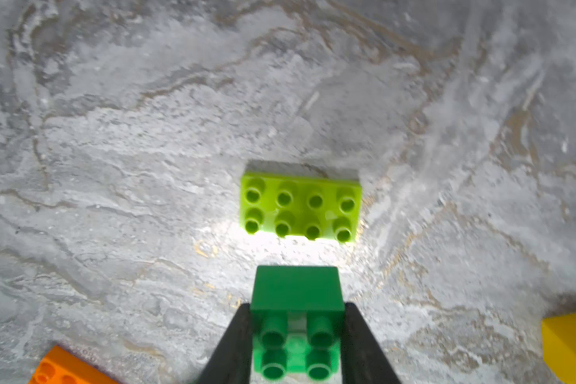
From the fingertips, how far forward (along the gripper axis) is the lime brick at x=301, y=206?
5.3 centimeters
To aim at the dark green brick at x=297, y=290, where should the TCP go, across and up or down?
0.1 centimeters to the left, 1.3 centimeters up
how far to strafe and how far to raise or lower to aim at the lime brick at x=301, y=206
0.0 centimeters to the left, 1.0 centimeters up
